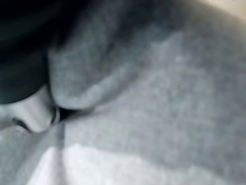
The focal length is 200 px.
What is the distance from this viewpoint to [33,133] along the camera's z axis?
3.12 inches

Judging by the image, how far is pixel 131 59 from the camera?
6.6 cm

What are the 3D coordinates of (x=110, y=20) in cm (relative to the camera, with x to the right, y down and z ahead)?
(-0.4, -2.3, 6.5)

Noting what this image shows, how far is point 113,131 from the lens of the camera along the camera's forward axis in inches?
2.63

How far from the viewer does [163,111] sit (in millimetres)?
62

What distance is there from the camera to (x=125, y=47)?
6.6 centimetres

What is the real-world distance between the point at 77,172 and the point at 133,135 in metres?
0.02

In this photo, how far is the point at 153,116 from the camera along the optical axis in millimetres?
63

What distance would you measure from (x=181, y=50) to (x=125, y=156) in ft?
0.12

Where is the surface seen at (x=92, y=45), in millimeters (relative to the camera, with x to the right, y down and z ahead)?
(-10, -15, 64)

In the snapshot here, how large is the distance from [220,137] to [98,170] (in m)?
0.04

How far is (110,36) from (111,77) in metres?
0.01

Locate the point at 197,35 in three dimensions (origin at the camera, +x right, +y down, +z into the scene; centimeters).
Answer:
(2.2, -1.7, 6.3)

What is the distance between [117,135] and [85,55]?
0.091 feet

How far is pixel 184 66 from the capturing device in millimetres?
63

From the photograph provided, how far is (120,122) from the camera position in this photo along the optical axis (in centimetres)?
6.6

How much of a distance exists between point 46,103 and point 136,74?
3.5cm

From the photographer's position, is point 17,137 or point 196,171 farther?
point 17,137

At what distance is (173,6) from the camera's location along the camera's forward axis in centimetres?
6.6
